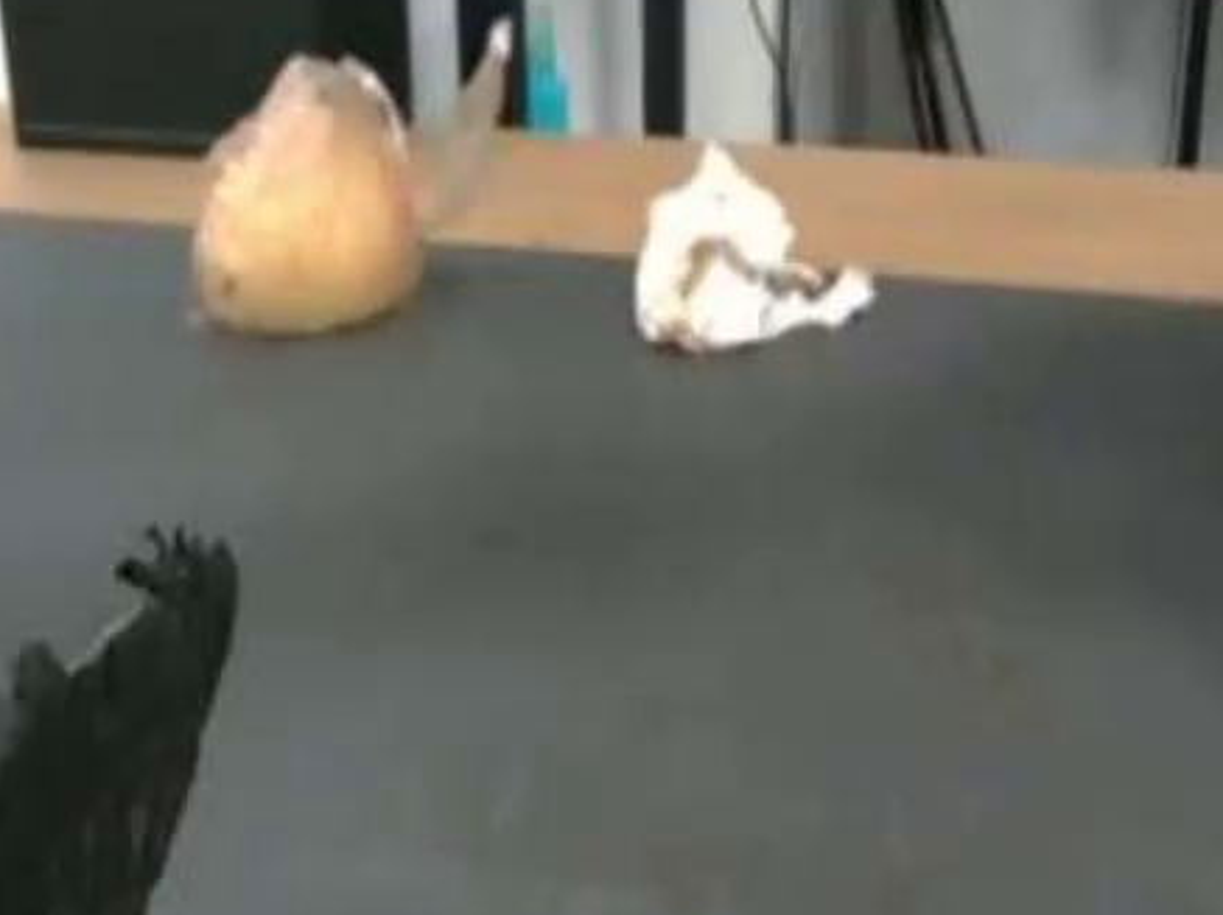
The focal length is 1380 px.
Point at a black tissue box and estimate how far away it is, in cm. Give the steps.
Position in the image: (146, 23)
Opposite edges: (4, 32), (407, 32)
Size in the image = 407 - 4 = 403 px
Actual size ≈ 22.5 cm
Distance = focal length × actual size / size in the image = 1380 × 22.5 / 403 = 77.0 cm
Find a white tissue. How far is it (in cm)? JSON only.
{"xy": [723, 284], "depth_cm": 50.7}
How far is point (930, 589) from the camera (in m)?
0.366
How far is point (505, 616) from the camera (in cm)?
35.4
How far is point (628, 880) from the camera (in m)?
0.273
